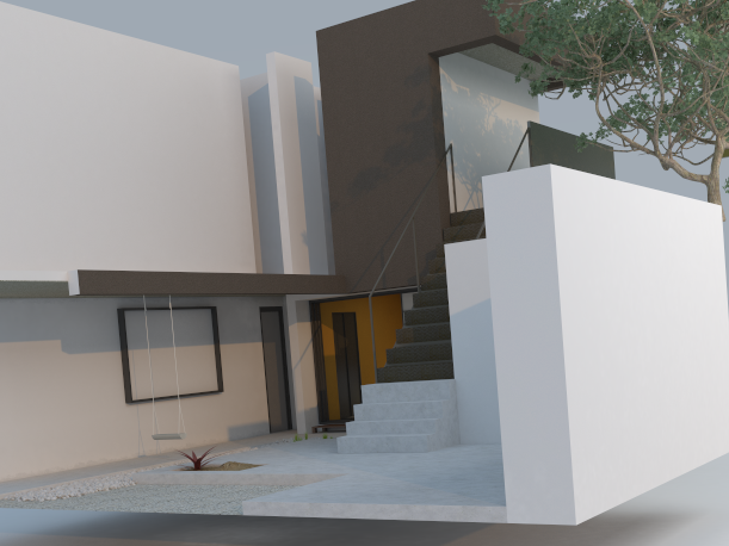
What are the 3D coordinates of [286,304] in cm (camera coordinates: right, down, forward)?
(-119, 48, 1617)

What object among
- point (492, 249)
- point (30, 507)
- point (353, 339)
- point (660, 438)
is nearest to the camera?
point (492, 249)

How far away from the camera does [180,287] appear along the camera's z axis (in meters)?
12.3

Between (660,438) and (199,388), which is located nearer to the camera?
(660,438)

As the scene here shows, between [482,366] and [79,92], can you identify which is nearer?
[482,366]

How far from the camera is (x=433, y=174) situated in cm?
1452

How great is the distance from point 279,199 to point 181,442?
4.05m

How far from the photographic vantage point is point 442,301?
13327 millimetres

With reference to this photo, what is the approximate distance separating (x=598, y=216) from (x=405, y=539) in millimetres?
4109

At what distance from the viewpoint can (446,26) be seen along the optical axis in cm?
1446

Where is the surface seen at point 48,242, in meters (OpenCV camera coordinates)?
(-3.98, -0.39, 13.16)

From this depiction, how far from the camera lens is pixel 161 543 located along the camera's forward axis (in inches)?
433

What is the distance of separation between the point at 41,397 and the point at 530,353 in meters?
7.66

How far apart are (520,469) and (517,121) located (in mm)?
10530

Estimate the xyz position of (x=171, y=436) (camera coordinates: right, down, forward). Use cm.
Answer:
(-231, 195, 1236)

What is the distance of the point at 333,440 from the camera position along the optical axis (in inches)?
536

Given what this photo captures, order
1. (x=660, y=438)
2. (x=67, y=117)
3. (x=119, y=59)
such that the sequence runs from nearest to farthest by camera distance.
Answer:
(x=660, y=438), (x=67, y=117), (x=119, y=59)

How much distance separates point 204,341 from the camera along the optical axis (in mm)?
15422

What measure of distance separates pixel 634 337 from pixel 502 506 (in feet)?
5.97

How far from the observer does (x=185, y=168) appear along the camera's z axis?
15560mm

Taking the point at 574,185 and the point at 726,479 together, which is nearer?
the point at 574,185

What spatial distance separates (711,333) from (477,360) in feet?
8.69

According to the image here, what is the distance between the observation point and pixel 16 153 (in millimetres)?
12912
